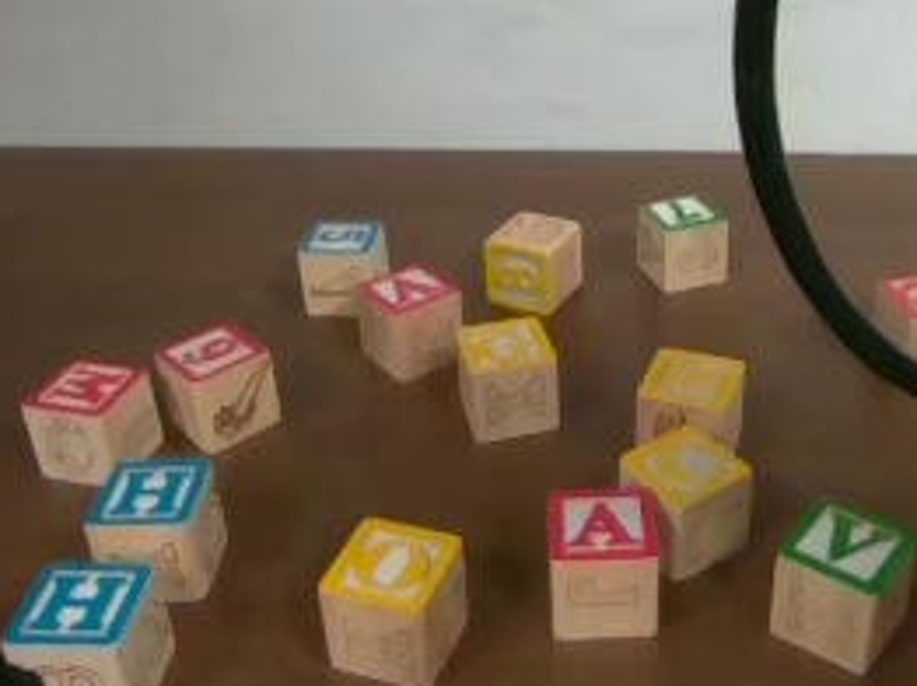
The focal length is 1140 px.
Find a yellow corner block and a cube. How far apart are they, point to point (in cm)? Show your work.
Yellow corner block: at (397, 561), depth ≈ 30.8 cm
Cube: at (848, 554), depth ≈ 30.8 cm
Difference across the image ≈ 12.2 cm
Depth difference = 30.8 − 30.8 = 0.0 cm
Distance = √(difference across the image² + depth difference²) = √(12.2² + 0.0²) = 12.2 cm
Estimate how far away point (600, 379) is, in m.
0.437
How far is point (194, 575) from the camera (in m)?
0.331
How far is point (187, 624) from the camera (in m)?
0.329
